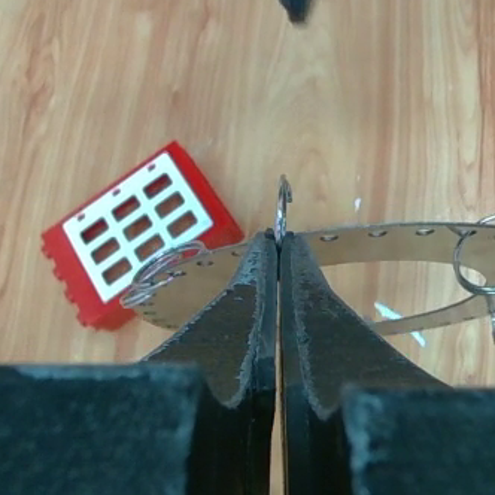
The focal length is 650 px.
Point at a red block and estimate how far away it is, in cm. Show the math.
Pixel: (157, 210)
Endpoints: (66, 290), (211, 187)
Apparent size = sqrt((211 - 66)^2 + (290 - 187)^2) = 178 px
True size: about 9.8 cm
Distance = focal length * true size / apparent size = 650 * 9.8 / 178 = 35.8 cm
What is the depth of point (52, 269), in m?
0.40
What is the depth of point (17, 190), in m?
0.42
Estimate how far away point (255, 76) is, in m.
0.42
